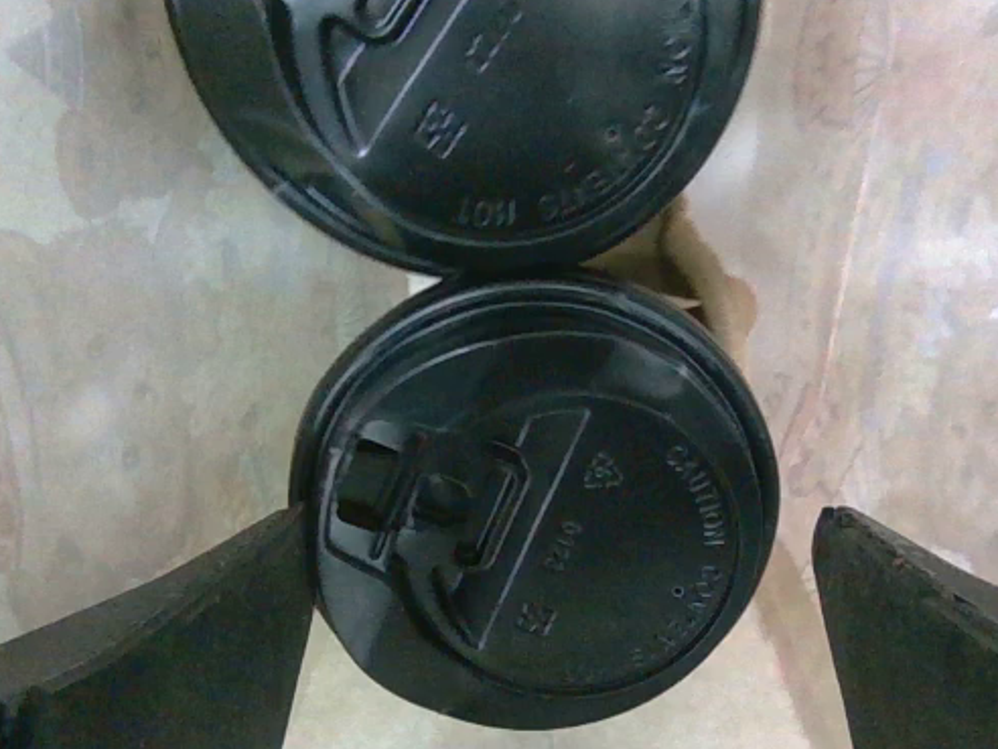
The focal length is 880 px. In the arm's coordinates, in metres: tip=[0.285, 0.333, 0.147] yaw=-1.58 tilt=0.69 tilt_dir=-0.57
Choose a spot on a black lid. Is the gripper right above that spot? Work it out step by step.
Black lid: pixel (532, 473)
Going straight down, the gripper lands at: (564, 525)
Gap right in the picture: about -0.007 m
Gap up in the picture: about 0.012 m
Picture right, in the arm's axes = (cos(yaw), sin(yaw)) = (cos(-1.58), sin(-1.58)) = (-0.009, -1.000)
Picture up, in the arm's axes = (-sin(yaw), cos(yaw)) = (1.000, -0.009)
Move = gap right * picture right + gap up * picture up = -0.007 * (-0.009, -1.000) + 0.012 * (1.000, -0.009) = (0.012, 0.007) m
Goal = tip + move = (0.285, 0.333) + (0.012, 0.007) = (0.297, 0.340) m
Length of the move = sqrt(0.012^2 + 0.007^2) = 0.014 m
Lined up (within 0.02 m)? 0.014 < 0.02, so yes
